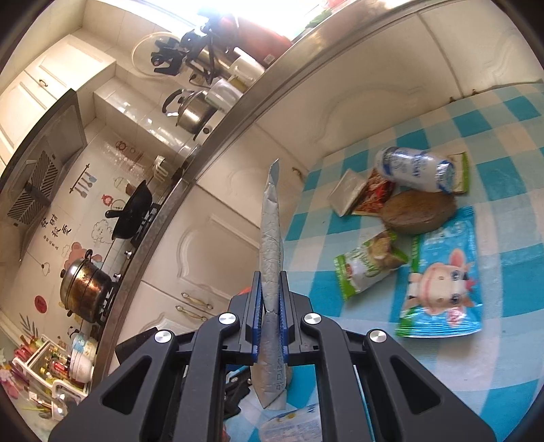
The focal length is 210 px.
What's the camera's distance to point (176, 102)? (in mm) Answer in a sentence. -> Point (176, 102) sits about 739 mm away.
Give me the depth of point (384, 235). (in mm) Tell me briefly. -> Somewhere near 191 mm.
How big is the depth gap between point (350, 120) and point (348, 211)? (in mm) Tell me briefly. -> Roughly 65 mm.
So how far away from us is point (96, 221) in this picture? (in mm) Tell me briefly. -> Somewhere near 864 mm.
farther from camera: point (377, 333) or point (249, 100)? Answer in a sentence. -> That's point (249, 100).
